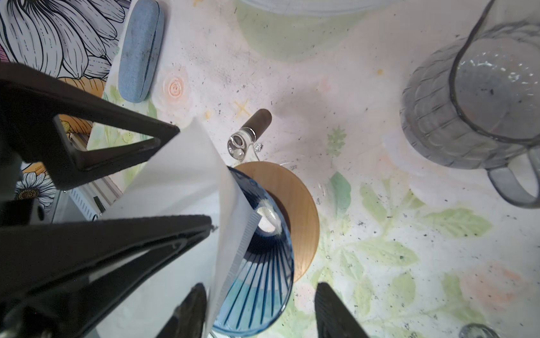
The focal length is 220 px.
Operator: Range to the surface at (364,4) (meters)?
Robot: About 0.250m
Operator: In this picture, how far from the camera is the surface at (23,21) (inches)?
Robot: About 13.6in
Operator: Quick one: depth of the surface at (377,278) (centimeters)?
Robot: About 25.6cm
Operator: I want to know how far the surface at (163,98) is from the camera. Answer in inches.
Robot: About 14.8in
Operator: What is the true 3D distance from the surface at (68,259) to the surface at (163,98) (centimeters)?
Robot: About 36.8cm
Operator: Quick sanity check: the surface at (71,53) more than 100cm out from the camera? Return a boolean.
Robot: False
